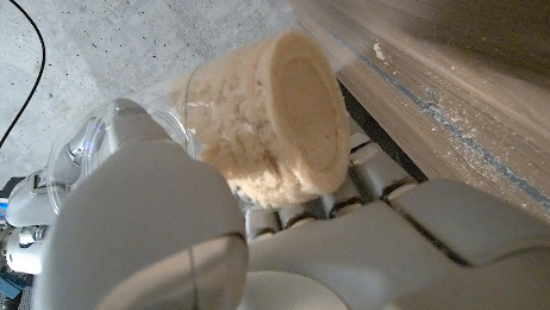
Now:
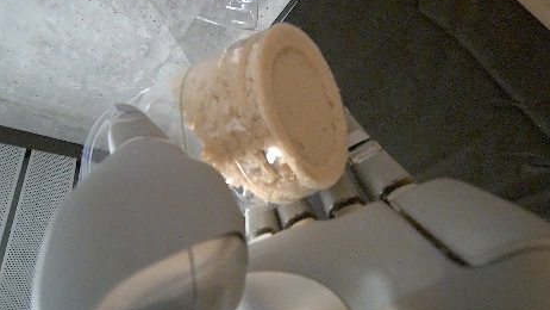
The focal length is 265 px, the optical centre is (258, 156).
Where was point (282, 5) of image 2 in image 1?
hidden
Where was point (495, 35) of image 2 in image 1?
hidden
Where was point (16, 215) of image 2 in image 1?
out of view
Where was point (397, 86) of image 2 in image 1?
hidden
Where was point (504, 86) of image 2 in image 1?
hidden
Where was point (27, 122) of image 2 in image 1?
out of view
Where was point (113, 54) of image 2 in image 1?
hidden
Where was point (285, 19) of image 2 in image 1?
hidden
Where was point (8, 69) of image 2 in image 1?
out of view
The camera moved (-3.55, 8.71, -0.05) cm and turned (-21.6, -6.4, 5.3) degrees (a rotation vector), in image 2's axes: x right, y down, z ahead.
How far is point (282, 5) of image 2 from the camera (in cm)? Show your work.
In image 1: hidden, so can't triangulate
Depth by eye ≈ 94.5 cm
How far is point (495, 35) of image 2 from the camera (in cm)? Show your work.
In image 1: hidden, so can't triangulate
Depth by eye ≈ 45.4 cm
